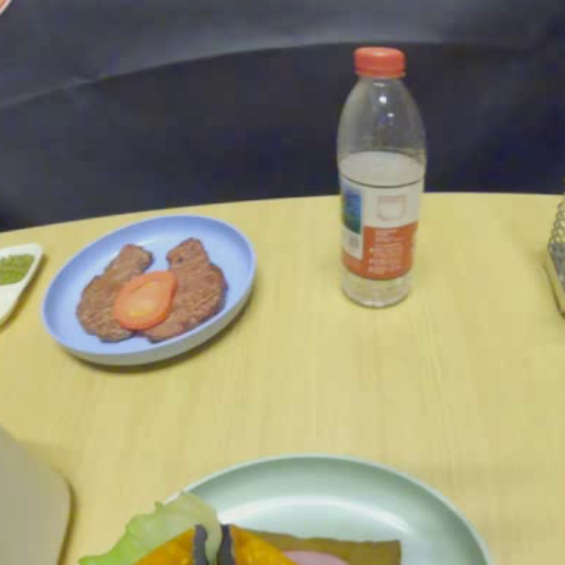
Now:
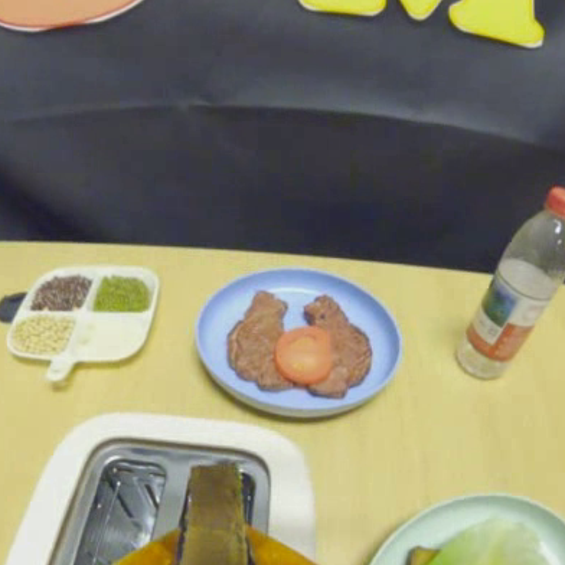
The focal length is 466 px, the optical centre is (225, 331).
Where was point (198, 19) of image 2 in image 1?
[58, 8]
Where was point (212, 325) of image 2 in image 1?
[69, 283]
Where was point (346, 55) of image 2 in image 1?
[207, 1]
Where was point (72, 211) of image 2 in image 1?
[4, 206]
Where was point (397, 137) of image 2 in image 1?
[281, 70]
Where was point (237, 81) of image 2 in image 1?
[107, 53]
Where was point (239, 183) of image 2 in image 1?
[139, 150]
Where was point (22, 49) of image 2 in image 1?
out of view
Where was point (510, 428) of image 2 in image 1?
[407, 366]
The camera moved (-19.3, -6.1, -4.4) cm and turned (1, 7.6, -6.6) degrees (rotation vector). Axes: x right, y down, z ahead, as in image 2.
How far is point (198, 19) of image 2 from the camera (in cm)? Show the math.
Same point in image 1: (58, 8)
Lens distortion: too large to triangulate
Depth ≈ 47.4 cm
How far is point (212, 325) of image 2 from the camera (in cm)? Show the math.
Same point in image 1: (69, 283)
Lens distortion: too large to triangulate
Depth ≈ 47.2 cm
